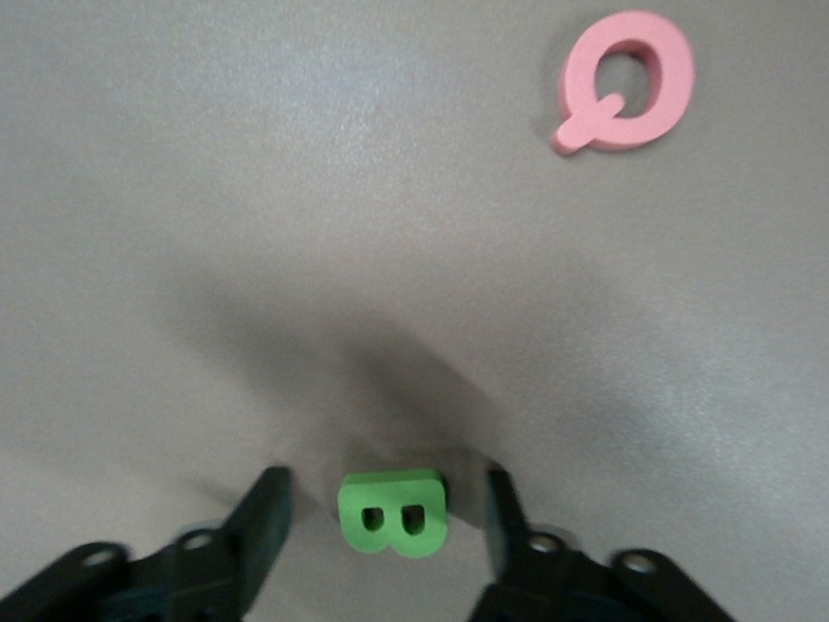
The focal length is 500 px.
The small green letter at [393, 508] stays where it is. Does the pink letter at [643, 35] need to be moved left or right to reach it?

left

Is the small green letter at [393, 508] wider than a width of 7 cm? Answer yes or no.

no

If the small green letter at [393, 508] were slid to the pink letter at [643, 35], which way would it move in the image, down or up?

up

